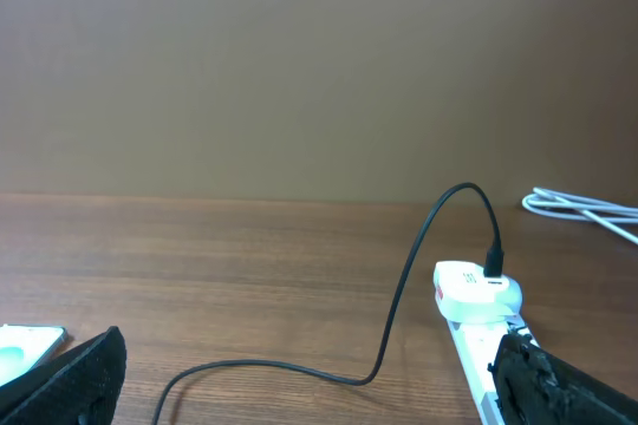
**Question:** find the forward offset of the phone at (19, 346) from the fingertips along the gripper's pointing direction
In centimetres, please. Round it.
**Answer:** about 18 centimetres

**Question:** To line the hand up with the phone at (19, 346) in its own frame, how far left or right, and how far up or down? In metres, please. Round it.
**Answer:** left: 0.26 metres, then down: 0.17 metres

